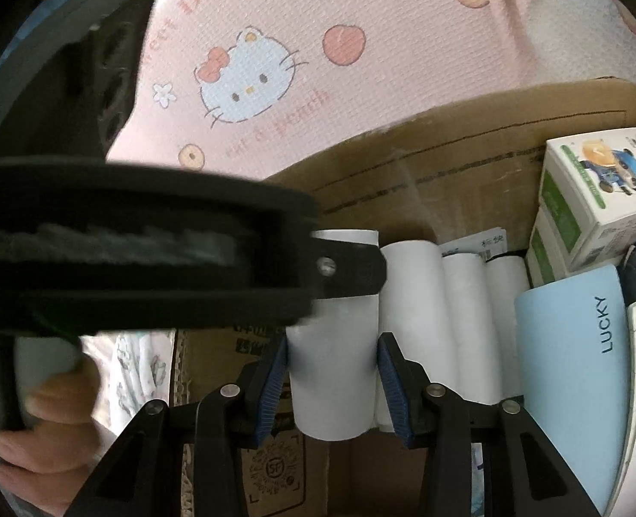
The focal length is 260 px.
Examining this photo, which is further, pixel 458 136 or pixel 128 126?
pixel 128 126

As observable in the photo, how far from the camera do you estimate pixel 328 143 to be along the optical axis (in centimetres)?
42.2

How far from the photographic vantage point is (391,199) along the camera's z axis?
0.168 meters

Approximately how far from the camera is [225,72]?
1.169 ft

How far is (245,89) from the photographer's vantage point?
0.383m

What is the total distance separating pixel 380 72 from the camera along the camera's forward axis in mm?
322

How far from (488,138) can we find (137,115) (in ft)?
2.023

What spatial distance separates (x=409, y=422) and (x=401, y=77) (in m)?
0.420

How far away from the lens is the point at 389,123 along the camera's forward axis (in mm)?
129

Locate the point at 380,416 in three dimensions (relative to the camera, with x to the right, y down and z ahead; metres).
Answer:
(0.030, 0.077, 0.110)

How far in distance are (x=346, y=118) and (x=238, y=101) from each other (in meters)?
0.195

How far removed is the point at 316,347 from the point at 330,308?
0.62 inches

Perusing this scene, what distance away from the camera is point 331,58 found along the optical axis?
1.067ft

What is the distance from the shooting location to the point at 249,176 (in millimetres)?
498

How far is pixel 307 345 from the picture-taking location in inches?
3.76

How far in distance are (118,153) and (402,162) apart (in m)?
0.695

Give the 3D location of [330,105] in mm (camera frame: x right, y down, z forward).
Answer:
(18, -249, 381)

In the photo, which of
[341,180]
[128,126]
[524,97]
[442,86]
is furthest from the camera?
[128,126]

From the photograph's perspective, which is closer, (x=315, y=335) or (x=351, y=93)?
(x=315, y=335)

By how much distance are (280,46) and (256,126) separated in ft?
0.512

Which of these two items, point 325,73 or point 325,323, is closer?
point 325,323

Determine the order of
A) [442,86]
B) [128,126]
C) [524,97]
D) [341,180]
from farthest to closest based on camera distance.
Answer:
[128,126] → [442,86] → [341,180] → [524,97]

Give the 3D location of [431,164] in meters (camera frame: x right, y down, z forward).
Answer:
(0.067, -0.057, 0.143)
